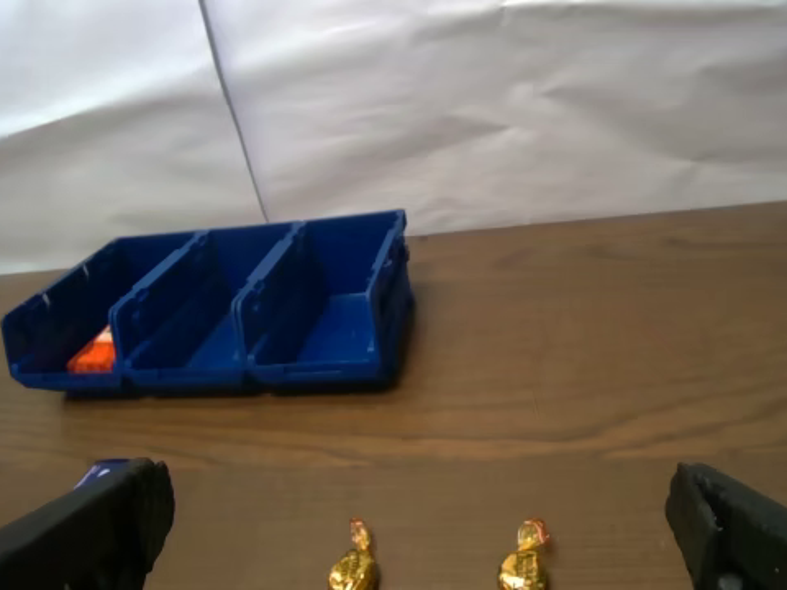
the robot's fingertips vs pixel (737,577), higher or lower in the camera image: higher
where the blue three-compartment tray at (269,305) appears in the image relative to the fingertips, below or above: above
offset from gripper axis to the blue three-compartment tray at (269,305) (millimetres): 122 left, then 121 down
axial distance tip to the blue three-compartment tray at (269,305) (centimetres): 28
